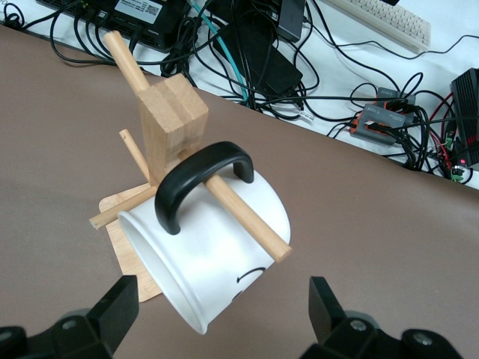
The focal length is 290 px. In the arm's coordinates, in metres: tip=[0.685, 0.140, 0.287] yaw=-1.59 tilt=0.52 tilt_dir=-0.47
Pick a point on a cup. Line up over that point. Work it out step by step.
Cup: pixel (216, 258)
Where the gripper would land: (223, 292)
Error right in the image ≈ -0.005 m
Error up in the image ≈ 0.018 m
Image right, in the arm's axes = (cos(yaw), sin(yaw)) = (cos(-1.59), sin(-1.59)) = (-0.019, -1.000)
Image up, in the arm's axes = (-sin(yaw), cos(yaw)) = (1.000, -0.019)
Move = error right * image right + error up * image up = -0.005 * (-0.019, -1.000) + 0.018 * (1.000, -0.019) = (0.018, 0.005) m
New position = tip + move = (0.685, 0.140) + (0.018, 0.005) = (0.703, 0.145) m
Length of the move = sqrt(0.018^2 + 0.005^2) = 0.019 m
Lined up before moving (within 0.02 m)? 0.019 < 0.02, so yes
